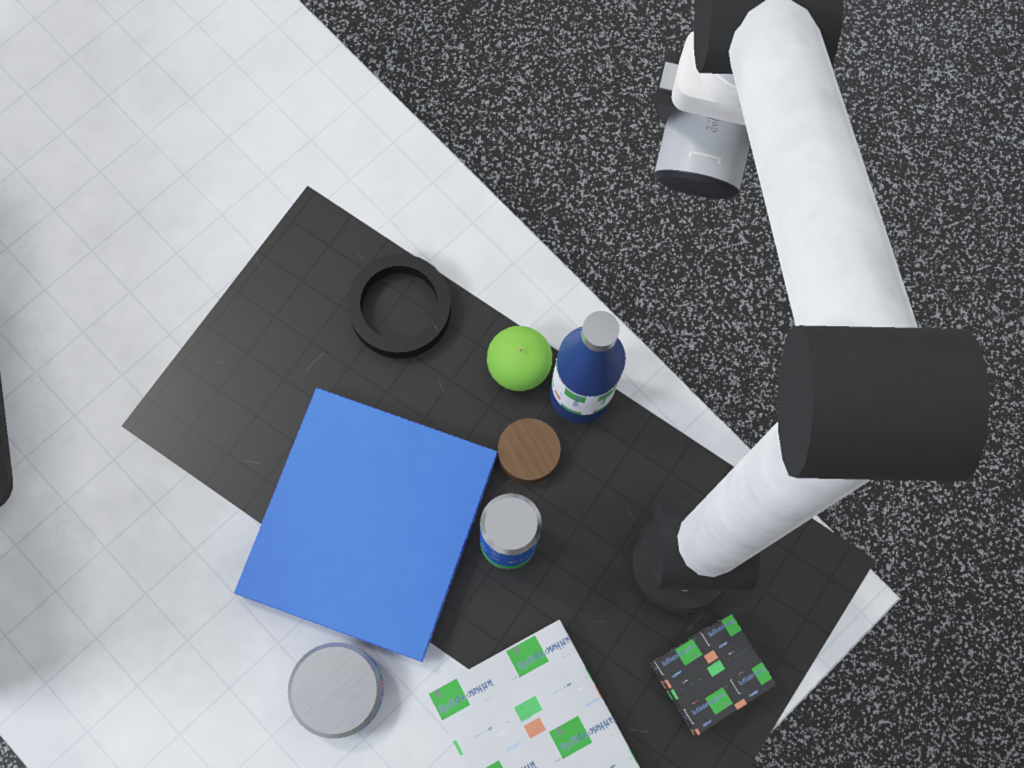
Has the surface at [886, 116] got more than 3 meters of space between it and the camera? Return a boolean.
=> False
how far is the cylinder at [528, 450] from the can at [509, 530] in real life
[metres] Number only.
=> 0.15
Assess if the surface at [825, 262] is at a larger distance from the camera than the bottle at [588, 369]. Return a boolean.
=> False
